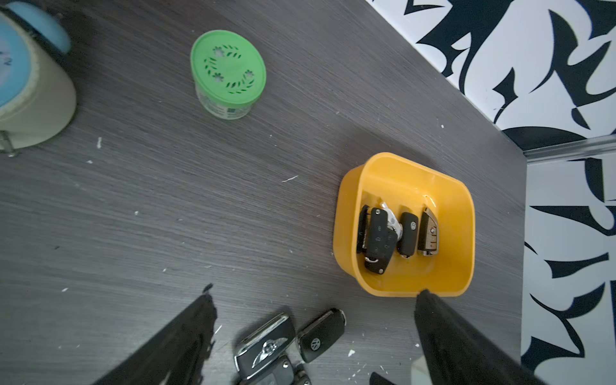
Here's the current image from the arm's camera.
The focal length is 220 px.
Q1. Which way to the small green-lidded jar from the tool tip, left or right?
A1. left

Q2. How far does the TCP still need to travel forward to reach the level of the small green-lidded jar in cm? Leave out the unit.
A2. 17.3

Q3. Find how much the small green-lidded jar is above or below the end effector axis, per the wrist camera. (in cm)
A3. up: 9.2

